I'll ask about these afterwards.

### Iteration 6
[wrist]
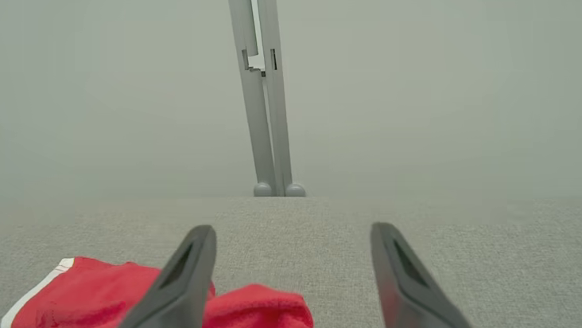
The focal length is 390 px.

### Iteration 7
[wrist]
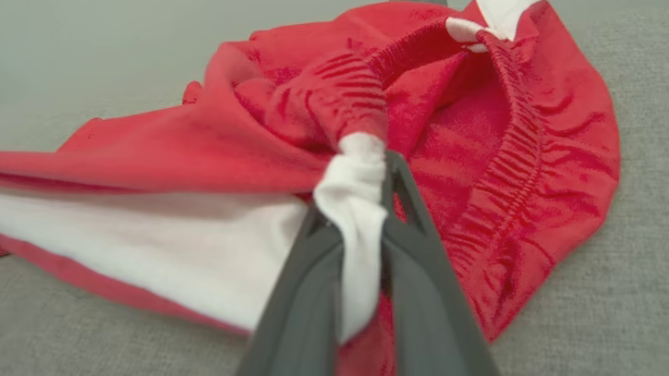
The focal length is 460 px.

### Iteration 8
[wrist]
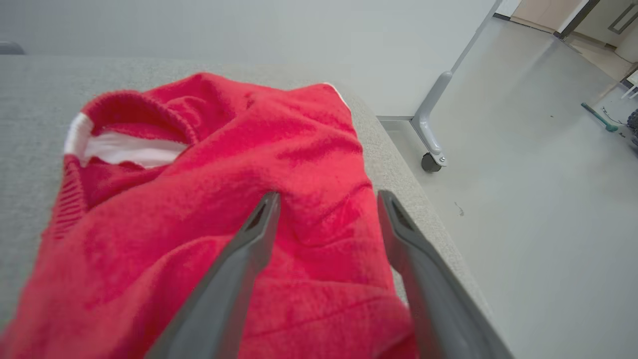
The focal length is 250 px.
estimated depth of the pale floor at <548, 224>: 73.7 cm
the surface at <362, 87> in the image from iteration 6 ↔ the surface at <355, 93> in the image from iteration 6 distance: 1.6 cm
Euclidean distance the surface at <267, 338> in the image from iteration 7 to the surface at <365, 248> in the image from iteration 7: 2.3 cm
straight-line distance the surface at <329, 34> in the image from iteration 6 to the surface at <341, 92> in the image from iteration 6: 9.8 cm
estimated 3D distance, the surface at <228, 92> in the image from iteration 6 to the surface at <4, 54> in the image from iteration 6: 46.5 cm
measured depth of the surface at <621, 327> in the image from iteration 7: 13.1 cm
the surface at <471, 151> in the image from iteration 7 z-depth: 18.7 cm
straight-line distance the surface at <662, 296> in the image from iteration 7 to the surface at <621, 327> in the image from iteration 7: 1.6 cm
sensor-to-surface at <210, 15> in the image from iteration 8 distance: 43.1 cm
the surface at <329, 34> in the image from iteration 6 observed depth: 67.4 cm
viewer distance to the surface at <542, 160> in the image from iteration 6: 70.2 cm
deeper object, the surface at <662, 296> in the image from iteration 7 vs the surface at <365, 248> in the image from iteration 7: the surface at <662, 296> in the image from iteration 7
